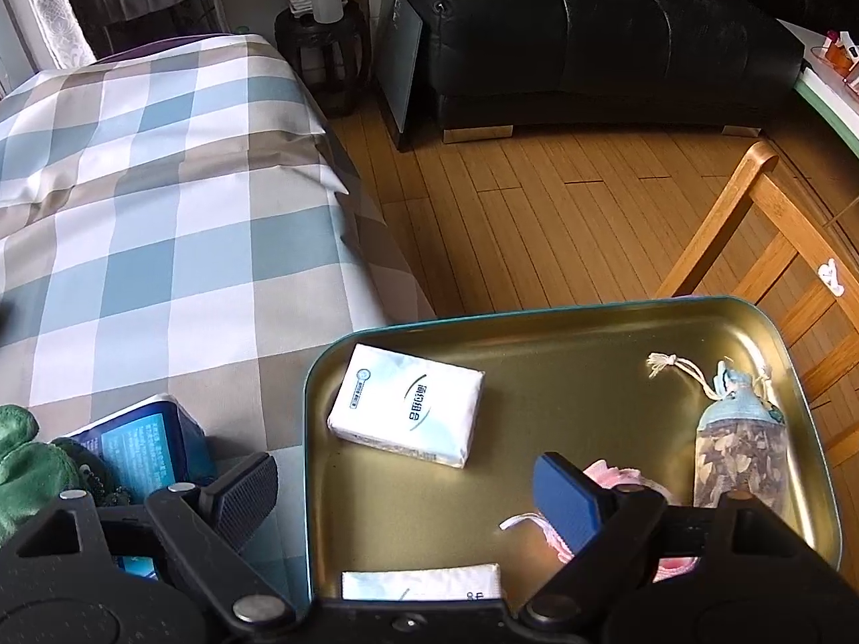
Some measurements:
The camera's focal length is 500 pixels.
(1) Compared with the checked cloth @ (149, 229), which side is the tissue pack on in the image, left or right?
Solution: right
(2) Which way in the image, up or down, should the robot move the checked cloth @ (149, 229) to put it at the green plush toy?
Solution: down
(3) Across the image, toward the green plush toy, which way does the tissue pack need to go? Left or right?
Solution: left
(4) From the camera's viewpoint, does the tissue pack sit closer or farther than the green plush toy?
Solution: farther
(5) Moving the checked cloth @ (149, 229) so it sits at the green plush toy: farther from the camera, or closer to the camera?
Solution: closer
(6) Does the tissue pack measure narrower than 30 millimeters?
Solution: no
